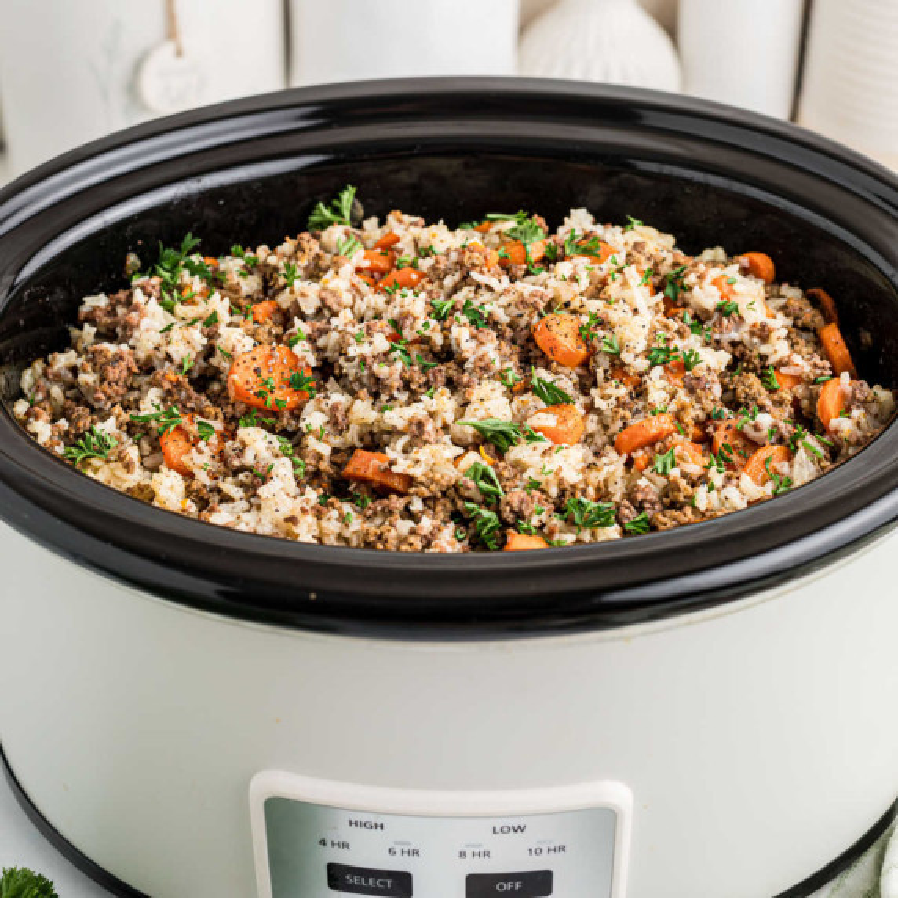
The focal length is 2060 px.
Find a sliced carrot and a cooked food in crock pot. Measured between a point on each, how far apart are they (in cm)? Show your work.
Sliced carrot: at (267, 379), depth: about 68.7 cm
Cooked food in crock pot: at (454, 382), depth: about 68.7 cm
Gap across the image: about 6.2 cm
Depth gap = 68.7 - 68.7 = 0.0 cm
Straight-line distance = sqrt(gap across the image^2 + depth gap^2) = sqrt(6.2^2 + 0.0^2) = 6.2 cm
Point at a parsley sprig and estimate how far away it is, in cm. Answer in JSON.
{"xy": [91, 446], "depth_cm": 66.5}
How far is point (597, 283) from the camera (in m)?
0.73
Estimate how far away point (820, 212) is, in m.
0.72
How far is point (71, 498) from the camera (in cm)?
55.6
